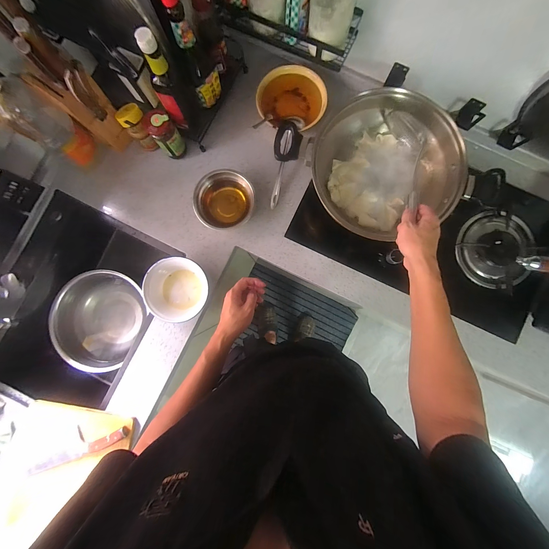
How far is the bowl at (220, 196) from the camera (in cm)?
68.6
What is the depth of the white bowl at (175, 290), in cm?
67.2
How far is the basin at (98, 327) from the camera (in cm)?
85.1
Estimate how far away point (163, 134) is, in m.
0.633
